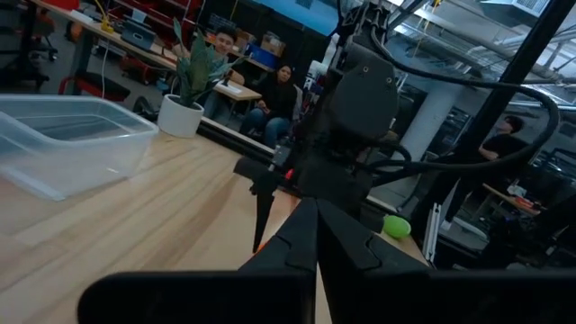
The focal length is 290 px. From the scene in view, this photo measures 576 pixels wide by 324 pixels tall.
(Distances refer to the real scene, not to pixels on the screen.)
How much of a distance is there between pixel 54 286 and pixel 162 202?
185mm

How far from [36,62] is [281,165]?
331.6 cm

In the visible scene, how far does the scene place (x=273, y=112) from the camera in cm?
359.2

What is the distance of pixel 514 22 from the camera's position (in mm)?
3543

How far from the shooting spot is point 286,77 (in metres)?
3.626

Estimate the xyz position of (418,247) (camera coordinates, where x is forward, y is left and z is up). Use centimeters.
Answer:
(72.6, -32.3, -20.5)

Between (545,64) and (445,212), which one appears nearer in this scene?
(445,212)

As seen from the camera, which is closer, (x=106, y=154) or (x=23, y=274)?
(x=23, y=274)

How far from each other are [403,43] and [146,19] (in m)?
3.641

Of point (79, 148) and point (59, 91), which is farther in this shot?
point (59, 91)

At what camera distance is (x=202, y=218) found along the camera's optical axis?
0.439 meters

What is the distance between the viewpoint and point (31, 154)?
12.08 inches

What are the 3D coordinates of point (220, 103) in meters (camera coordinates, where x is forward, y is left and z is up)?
(2.520, 0.604, 0.529)

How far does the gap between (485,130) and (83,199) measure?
809 mm

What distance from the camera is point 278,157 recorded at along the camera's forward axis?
777 millimetres

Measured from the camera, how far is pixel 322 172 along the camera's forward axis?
30.4 cm

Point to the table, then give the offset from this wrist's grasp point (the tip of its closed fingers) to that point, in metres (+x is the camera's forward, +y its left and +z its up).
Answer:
[236,91], offset (2.179, 0.432, 0.598)

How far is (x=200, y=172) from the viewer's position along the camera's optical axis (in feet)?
1.895
